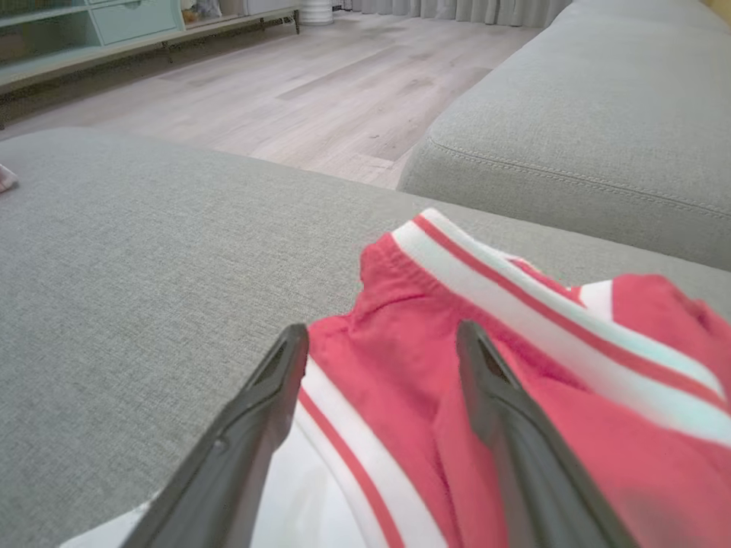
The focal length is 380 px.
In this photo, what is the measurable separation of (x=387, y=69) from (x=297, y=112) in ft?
2.278

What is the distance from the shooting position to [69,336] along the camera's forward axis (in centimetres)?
17.3

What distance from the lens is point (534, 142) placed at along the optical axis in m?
0.422

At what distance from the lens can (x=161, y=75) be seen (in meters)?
1.930

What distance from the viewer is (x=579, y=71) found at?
0.569 metres

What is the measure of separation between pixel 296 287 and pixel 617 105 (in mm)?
478

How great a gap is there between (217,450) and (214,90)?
6.460 feet

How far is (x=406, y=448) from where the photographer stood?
0.110 m

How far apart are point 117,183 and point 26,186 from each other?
0.249 ft

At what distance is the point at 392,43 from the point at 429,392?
105.70 inches

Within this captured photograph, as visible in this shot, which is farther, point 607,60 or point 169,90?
point 169,90

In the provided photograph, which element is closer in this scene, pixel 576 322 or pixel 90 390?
pixel 576 322

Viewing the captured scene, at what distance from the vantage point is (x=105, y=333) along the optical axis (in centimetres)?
17.3

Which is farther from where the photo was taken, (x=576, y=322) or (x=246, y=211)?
(x=246, y=211)

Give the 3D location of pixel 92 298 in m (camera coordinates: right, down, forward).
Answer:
(-0.138, 0.013, 0.192)

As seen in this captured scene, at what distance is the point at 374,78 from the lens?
5.962 ft

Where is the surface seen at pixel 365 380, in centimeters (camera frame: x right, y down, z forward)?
(0.0, 3.7, 12.9)

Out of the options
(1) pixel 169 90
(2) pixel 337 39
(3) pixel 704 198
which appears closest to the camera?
(3) pixel 704 198

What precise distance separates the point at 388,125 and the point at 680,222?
3.784 feet

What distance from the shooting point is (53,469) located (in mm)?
127

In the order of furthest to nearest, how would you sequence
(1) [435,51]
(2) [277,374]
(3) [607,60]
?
1. (1) [435,51]
2. (3) [607,60]
3. (2) [277,374]

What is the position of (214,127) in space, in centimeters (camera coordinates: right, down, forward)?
(-53.6, -51.9, 139.0)

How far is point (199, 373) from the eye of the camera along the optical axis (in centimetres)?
15.6
